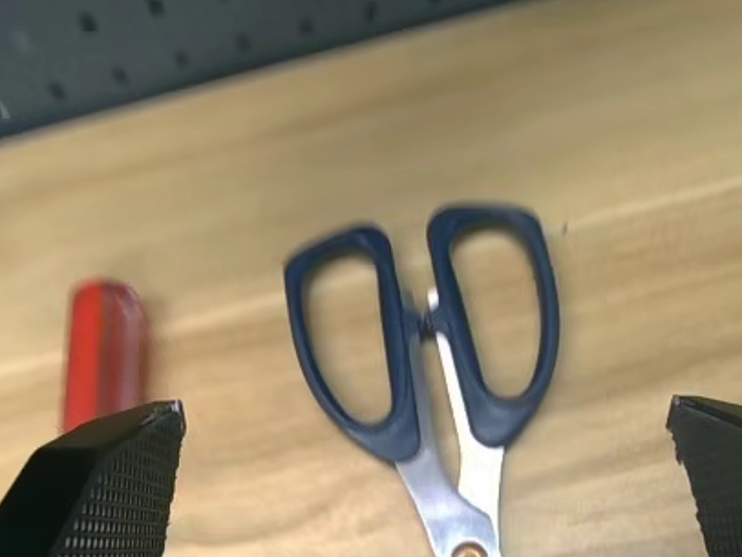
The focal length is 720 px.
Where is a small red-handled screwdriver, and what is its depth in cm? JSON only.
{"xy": [103, 347], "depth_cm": 21.8}
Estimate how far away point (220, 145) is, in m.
0.26
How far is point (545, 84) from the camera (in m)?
0.25
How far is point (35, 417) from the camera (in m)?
0.23
